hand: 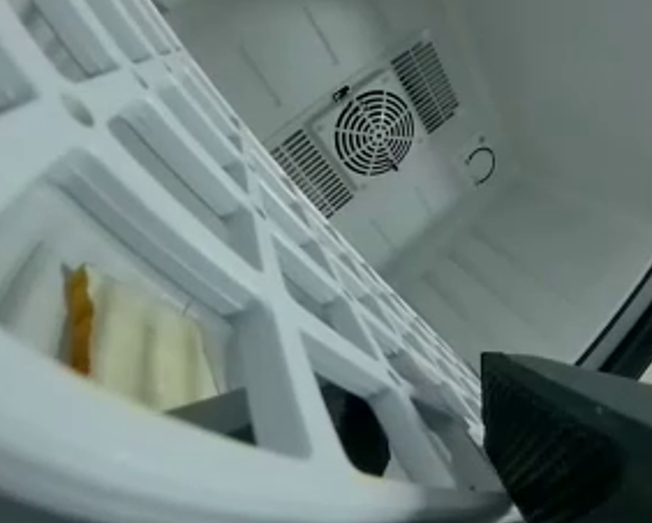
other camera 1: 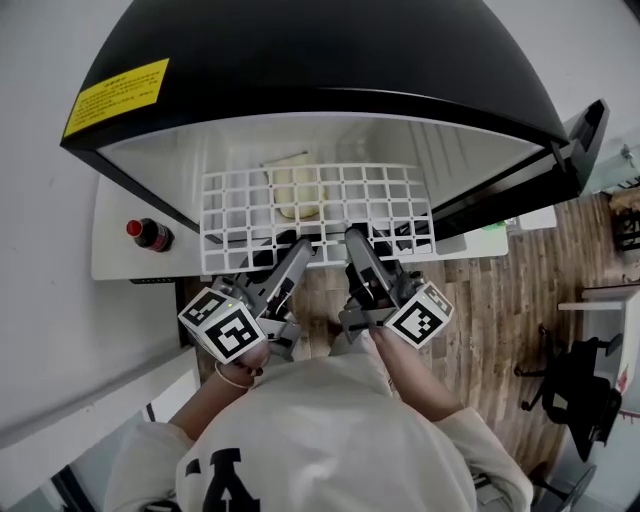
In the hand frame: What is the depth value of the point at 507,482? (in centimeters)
8.6 cm
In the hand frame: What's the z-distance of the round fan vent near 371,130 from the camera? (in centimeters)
30.3 cm
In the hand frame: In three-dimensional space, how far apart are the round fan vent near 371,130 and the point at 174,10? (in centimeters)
18.8 cm
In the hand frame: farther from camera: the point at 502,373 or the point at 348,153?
The point at 348,153
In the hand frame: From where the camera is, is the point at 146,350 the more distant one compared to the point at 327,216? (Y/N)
N
